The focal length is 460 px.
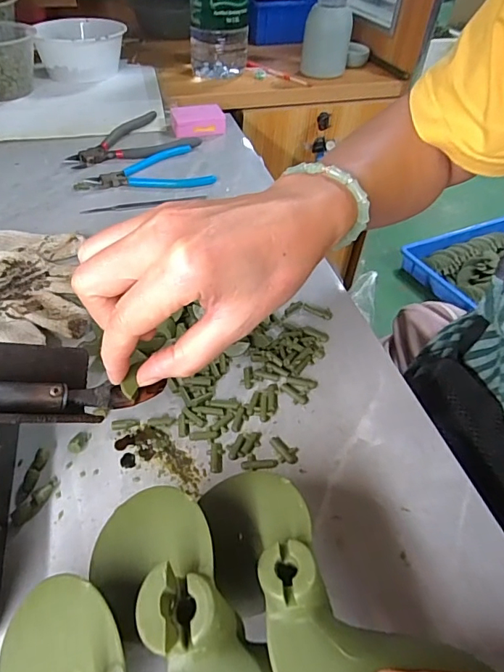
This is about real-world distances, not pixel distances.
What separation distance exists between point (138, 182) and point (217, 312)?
1.172ft

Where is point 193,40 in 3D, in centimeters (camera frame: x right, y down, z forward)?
(-10.7, -53.4, 76.6)

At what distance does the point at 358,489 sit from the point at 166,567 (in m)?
0.15

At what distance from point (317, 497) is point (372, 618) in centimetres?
6.2

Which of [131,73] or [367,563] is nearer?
[367,563]

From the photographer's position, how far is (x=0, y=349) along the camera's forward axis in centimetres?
23.7

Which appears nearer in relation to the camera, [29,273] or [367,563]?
[367,563]

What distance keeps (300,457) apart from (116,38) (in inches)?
29.42

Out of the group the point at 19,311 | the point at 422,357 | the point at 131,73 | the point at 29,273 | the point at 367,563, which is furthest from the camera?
the point at 131,73

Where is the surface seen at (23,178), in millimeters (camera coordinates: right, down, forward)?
(-286, -197, 527)

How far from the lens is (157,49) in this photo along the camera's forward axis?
90.6 centimetres

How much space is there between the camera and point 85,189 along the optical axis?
51.2cm

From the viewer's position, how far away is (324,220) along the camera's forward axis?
242mm

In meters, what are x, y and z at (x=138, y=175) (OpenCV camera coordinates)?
(-0.143, -0.202, 0.542)

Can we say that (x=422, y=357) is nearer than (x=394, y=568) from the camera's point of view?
No

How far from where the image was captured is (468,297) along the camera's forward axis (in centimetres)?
151.2

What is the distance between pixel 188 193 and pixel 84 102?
31.0 cm

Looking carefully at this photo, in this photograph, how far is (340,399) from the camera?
0.34 meters

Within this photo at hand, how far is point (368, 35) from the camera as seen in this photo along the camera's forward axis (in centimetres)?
87.9

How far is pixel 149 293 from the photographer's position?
0.21m

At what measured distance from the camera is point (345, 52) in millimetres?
802

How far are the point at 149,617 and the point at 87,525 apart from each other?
0.377 ft

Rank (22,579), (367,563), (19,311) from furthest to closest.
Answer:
(19,311) > (367,563) > (22,579)
